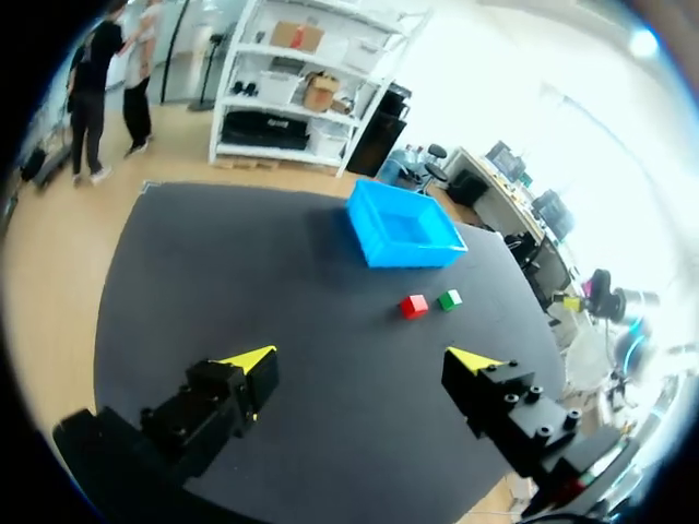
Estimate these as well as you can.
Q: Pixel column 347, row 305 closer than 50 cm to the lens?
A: yep
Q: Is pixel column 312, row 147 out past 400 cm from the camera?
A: nope
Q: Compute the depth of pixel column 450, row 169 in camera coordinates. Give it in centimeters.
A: 264.2
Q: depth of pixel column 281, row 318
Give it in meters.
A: 0.277
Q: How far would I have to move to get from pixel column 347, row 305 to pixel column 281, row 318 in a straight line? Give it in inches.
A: 4.0
